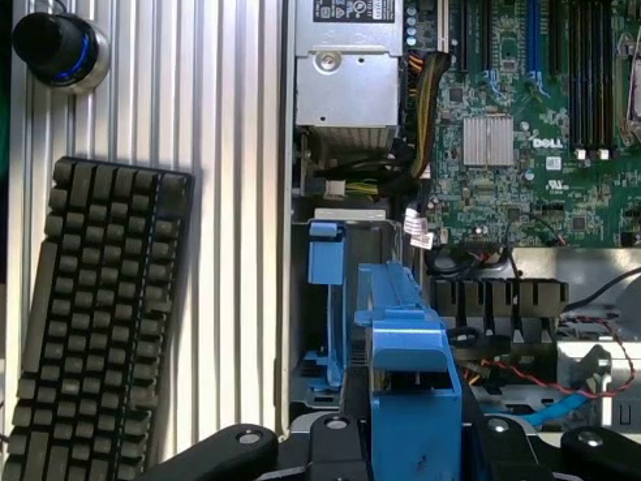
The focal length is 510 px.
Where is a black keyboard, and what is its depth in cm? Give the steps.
Pixel: (99, 310)
Edge pixels: (28, 321), (166, 344)
Size in the image = √((166 - 28)² + (344 - 321)²) = 140 px
True size ≈ 12.1 cm
Distance from the camera = focal length × true size / size in the image = 510 × 12.1 / 140 = 44.1 cm
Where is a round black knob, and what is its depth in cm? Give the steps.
Pixel: (57, 51)
Edge pixels: (61, 12), (61, 90)
Size in the image = 90 - 12 = 78 px
True size ≈ 6.7 cm
Distance from the camera = focal length × true size / size in the image = 510 × 6.7 / 78 = 43.8 cm
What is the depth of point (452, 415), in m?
0.103
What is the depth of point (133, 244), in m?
0.439
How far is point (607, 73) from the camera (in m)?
0.452
